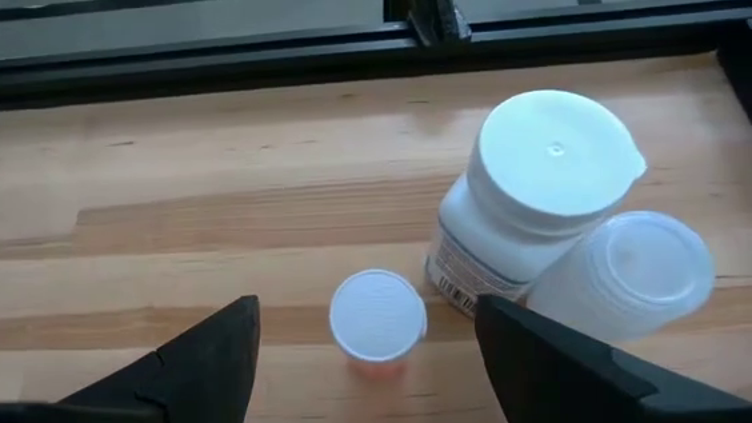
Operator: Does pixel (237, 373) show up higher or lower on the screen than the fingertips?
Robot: Lower.
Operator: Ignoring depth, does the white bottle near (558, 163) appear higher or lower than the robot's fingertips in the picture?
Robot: Higher.
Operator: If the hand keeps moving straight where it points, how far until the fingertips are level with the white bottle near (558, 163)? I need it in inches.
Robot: Approx. 0.5 inches.
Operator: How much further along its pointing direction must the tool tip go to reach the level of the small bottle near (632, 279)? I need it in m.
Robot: Approx. 0.012 meters.
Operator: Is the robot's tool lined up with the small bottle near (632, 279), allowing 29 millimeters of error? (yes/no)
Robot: No.
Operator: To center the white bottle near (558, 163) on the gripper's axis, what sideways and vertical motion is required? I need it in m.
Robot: 0.046 meters right, then 0.035 meters up.
